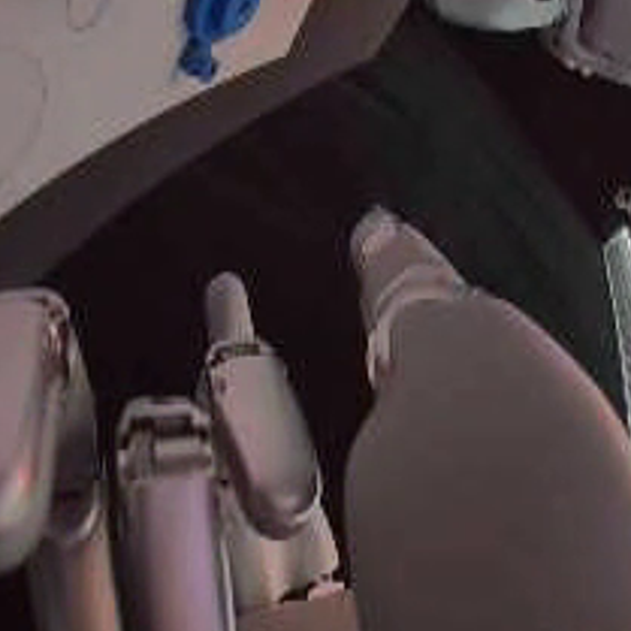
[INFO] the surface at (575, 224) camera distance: 2.247 m
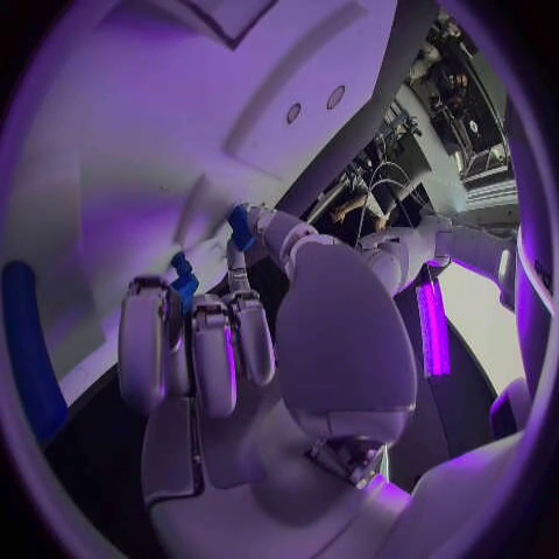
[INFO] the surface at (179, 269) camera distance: 0.120 m
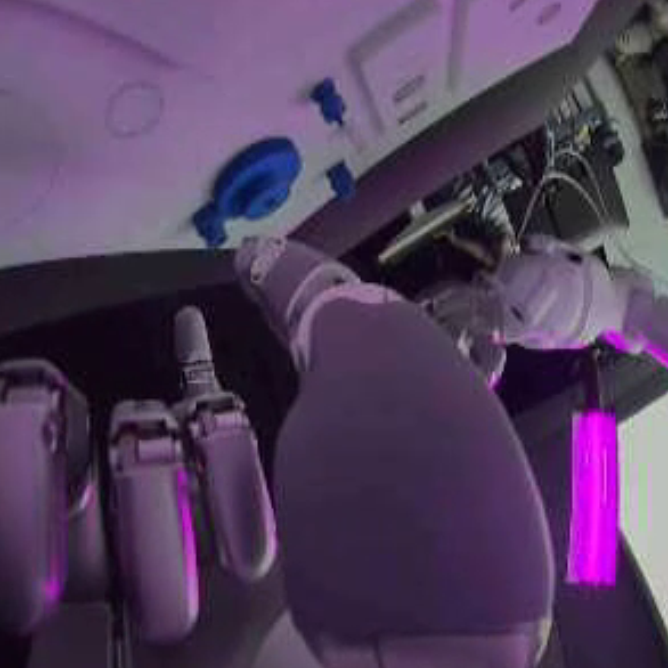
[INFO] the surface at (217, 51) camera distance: 0.090 m
